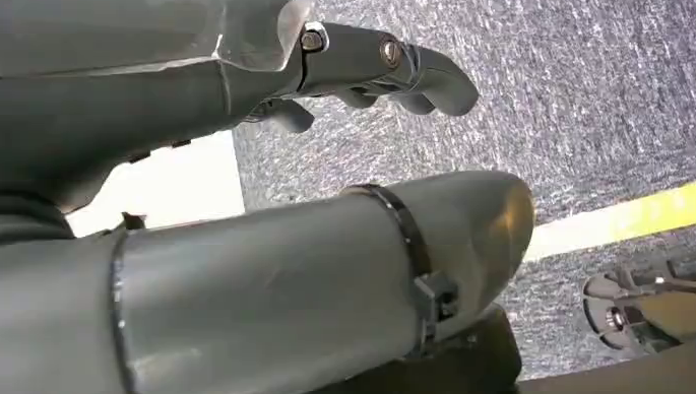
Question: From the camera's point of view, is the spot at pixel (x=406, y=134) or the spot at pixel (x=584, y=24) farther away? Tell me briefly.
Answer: I think the spot at pixel (x=406, y=134).

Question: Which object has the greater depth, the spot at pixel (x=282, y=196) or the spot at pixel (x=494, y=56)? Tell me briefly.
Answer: The spot at pixel (x=282, y=196) is more distant.

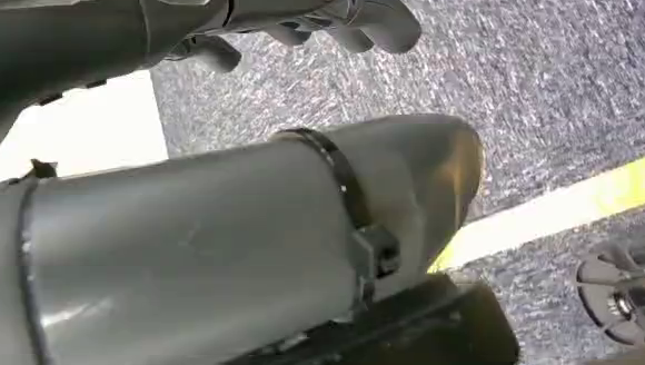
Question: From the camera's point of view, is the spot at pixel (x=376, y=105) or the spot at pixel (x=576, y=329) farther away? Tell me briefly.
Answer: I think the spot at pixel (x=376, y=105).

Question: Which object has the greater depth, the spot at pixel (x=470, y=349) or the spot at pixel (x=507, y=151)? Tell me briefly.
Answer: The spot at pixel (x=507, y=151) is more distant.

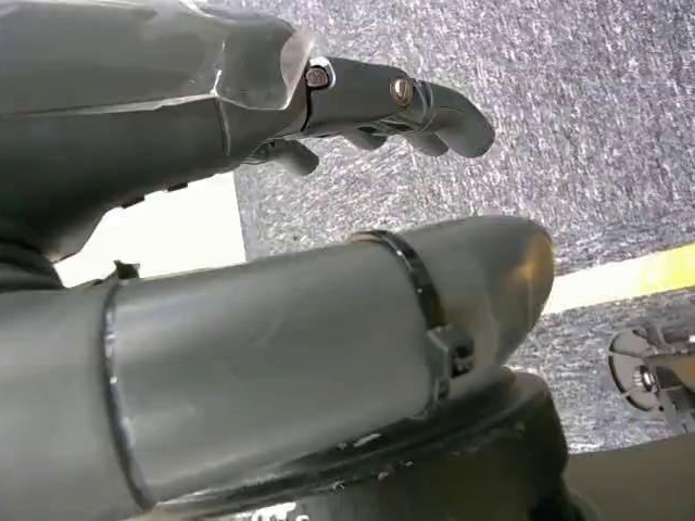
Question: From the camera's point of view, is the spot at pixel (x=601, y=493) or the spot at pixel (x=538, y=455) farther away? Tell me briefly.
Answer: I think the spot at pixel (x=601, y=493).

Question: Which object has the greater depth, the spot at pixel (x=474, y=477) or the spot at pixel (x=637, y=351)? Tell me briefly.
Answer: The spot at pixel (x=637, y=351) is more distant.

